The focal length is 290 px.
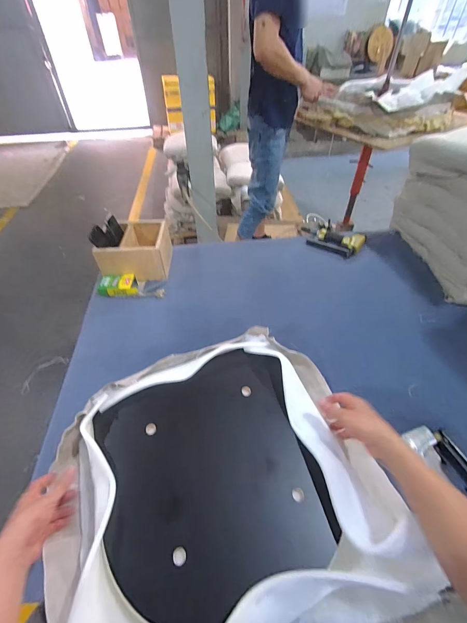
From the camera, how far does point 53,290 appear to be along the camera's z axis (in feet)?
7.30

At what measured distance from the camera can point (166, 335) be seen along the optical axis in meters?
0.86

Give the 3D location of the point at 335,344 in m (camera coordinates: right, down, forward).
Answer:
(0.276, 0.090, 0.793)

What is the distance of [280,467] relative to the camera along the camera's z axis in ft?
1.80

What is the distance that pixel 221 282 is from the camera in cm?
99.3

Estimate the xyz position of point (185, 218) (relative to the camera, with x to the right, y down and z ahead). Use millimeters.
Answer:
(-390, -755, 2337)

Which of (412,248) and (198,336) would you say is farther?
(412,248)

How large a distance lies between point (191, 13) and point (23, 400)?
6.264 feet

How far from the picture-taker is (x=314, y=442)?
1.846ft

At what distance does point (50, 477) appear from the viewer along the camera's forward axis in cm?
54.5

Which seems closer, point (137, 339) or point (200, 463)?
point (200, 463)

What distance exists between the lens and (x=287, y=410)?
61.1 centimetres

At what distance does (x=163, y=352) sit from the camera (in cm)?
82.5

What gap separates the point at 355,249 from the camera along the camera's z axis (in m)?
1.07

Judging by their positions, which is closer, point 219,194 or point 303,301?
point 303,301

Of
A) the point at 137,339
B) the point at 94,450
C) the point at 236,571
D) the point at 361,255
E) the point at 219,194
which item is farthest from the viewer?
the point at 219,194

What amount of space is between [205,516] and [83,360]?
1.640ft

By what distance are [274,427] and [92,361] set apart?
1.676 feet

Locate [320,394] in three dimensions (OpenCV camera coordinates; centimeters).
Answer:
(20.9, 20.2, 70.2)

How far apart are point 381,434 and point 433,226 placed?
792 millimetres

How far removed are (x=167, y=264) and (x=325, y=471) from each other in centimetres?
77.6

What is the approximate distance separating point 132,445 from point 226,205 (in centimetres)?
230.0

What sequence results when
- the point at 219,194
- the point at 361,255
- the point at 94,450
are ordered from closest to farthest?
the point at 94,450, the point at 361,255, the point at 219,194
